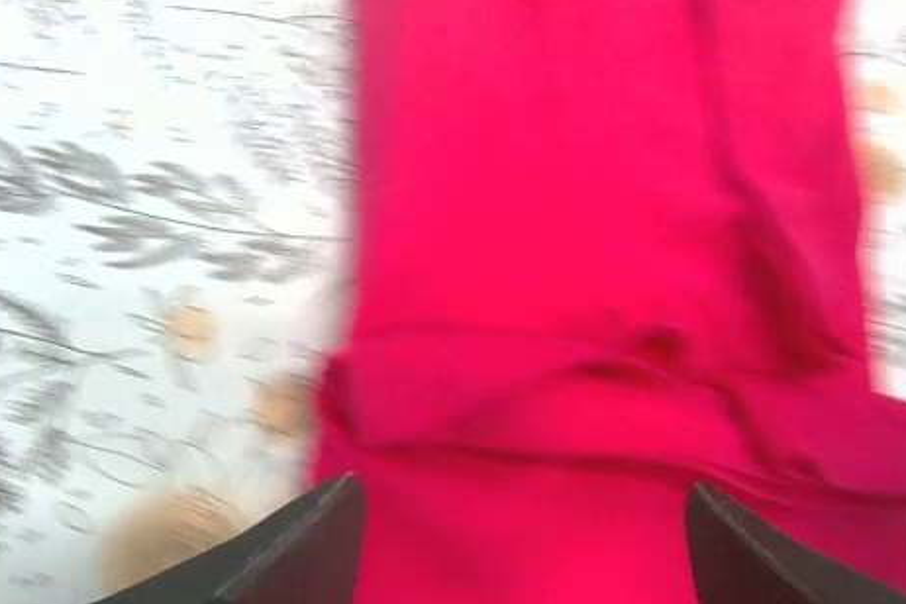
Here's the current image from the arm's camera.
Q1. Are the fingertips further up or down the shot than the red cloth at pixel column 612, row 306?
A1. Down.

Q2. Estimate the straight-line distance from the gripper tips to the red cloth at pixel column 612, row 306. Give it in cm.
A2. 13.7 centimetres.

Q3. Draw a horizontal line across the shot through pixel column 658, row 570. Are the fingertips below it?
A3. No.

